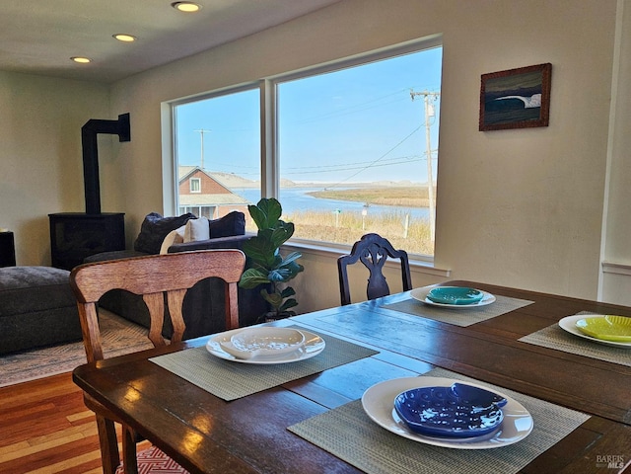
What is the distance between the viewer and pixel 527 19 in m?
2.41

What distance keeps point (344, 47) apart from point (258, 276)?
5.43 feet

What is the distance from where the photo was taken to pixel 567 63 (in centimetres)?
229

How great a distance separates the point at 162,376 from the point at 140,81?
17.1ft

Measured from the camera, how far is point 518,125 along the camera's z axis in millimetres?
2469

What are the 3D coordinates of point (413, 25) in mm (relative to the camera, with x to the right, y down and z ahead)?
(582, -1254, 2916)

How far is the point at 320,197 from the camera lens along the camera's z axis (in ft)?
12.5

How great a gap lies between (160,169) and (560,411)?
5048mm

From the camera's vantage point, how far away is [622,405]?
914mm

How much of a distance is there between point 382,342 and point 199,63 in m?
4.07

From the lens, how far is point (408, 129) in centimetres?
316

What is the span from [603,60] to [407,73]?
122 cm

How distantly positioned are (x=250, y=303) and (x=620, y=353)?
294cm

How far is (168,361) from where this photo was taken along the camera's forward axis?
1.13 meters

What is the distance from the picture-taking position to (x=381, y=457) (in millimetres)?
735

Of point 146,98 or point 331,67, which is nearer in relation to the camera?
point 331,67

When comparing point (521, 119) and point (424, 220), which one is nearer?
point (521, 119)

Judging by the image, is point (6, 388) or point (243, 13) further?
point (243, 13)

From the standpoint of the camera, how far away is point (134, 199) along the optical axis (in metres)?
5.85

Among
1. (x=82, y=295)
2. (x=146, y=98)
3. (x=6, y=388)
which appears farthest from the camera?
(x=146, y=98)

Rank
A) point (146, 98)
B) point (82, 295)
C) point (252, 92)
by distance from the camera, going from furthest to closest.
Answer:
point (146, 98), point (252, 92), point (82, 295)

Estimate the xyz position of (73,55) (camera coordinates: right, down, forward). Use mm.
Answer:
(-2352, -1758, 4777)

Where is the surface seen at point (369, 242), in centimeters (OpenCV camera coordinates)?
(22, 2, 205)
